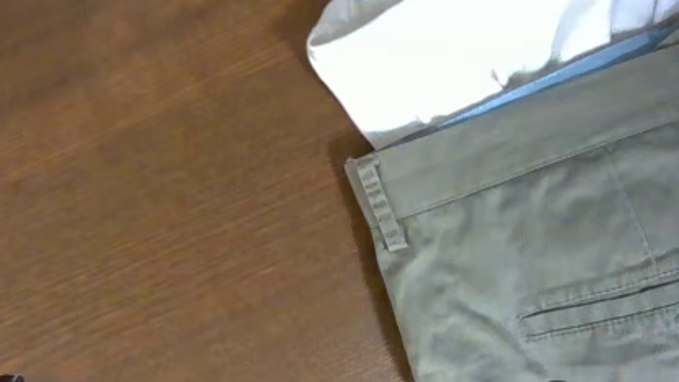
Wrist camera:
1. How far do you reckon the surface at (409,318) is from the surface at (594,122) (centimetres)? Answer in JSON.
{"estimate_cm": 14.0}
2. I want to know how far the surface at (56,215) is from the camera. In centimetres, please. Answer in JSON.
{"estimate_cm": 28.4}
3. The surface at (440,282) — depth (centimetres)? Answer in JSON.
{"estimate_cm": 28.4}
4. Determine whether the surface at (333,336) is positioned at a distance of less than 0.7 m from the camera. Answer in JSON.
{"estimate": true}
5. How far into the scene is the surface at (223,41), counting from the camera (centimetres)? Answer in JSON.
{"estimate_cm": 30.6}
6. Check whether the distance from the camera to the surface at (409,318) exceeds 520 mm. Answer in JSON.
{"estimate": false}
